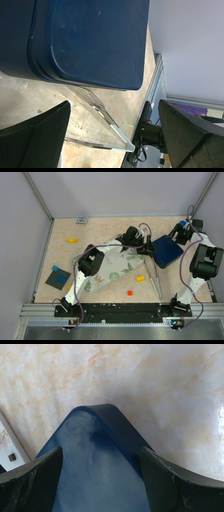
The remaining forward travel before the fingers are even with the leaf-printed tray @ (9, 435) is 12.5 cm.
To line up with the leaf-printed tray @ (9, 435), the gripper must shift left.
